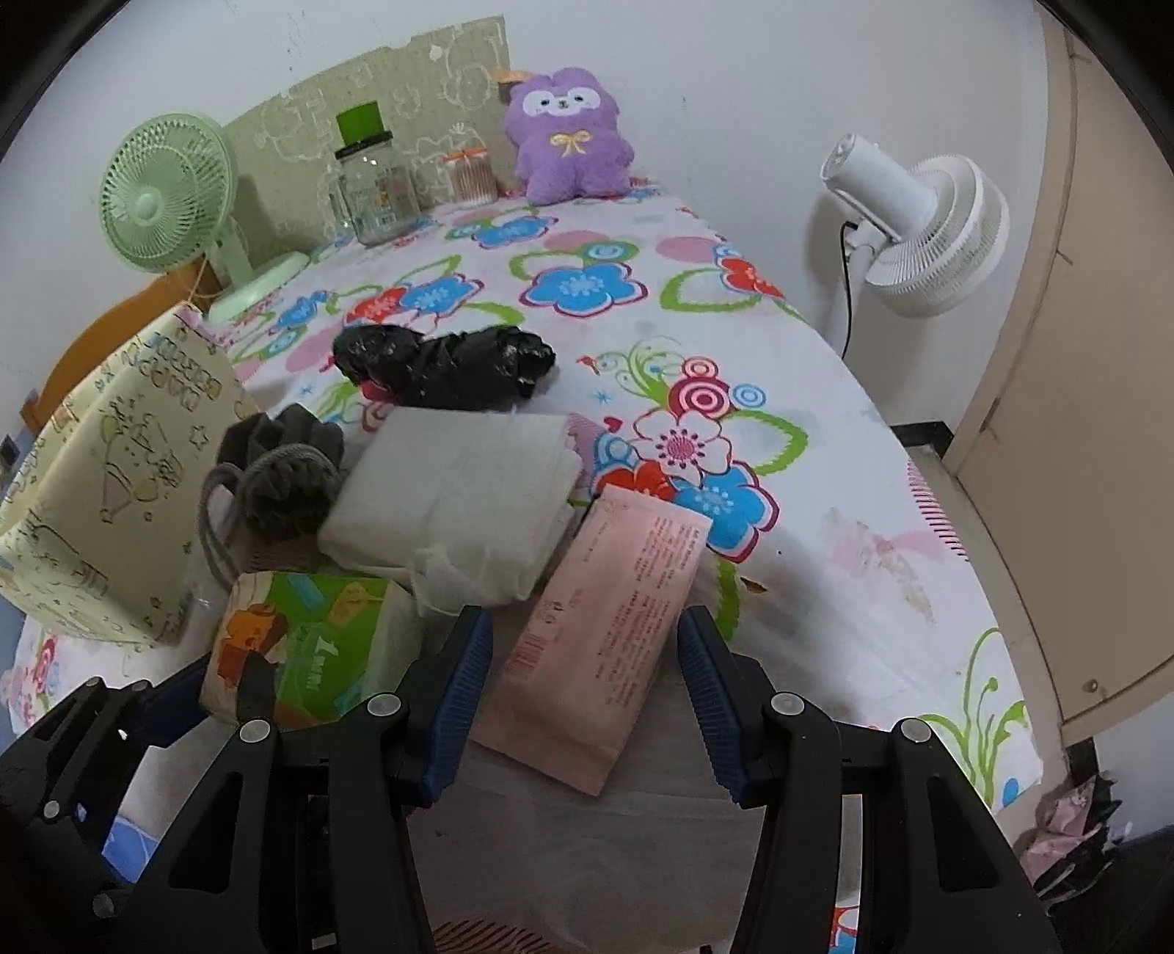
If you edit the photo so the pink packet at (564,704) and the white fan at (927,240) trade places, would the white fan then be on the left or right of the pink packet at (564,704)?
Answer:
left
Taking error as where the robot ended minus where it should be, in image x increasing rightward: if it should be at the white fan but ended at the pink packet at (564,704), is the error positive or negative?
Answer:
negative
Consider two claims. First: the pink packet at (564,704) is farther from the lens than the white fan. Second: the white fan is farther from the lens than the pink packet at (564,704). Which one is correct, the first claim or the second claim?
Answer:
the second claim
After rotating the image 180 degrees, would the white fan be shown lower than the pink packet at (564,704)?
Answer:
yes
